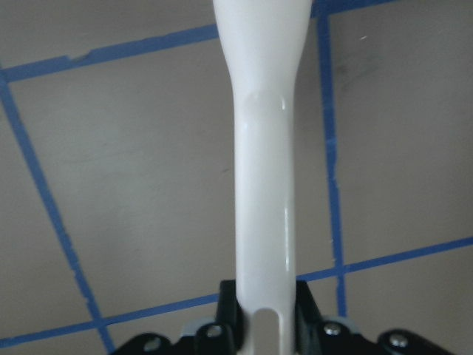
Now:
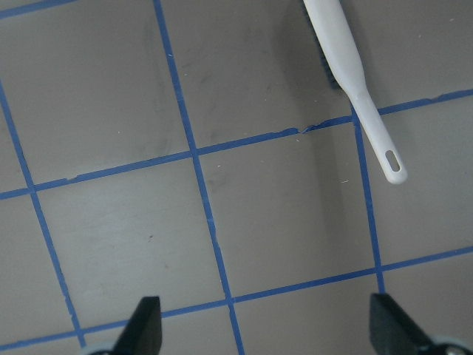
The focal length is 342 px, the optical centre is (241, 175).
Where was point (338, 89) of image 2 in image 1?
out of view
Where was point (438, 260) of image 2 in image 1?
out of view
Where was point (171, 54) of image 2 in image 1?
out of view
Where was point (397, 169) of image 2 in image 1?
out of view
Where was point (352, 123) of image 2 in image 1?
out of view
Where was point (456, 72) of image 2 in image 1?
out of view
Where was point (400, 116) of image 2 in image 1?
out of view
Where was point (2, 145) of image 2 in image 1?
out of view
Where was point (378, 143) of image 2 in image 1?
out of view
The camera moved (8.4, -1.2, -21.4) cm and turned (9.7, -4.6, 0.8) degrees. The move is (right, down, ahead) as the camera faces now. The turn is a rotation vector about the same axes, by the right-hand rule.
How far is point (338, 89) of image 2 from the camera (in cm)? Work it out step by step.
Same point in image 1: out of view, so can't triangulate
Depth ≈ 48.3 cm
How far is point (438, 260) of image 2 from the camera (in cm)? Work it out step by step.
Same point in image 1: out of view, so can't triangulate
Depth ≈ 53.5 cm
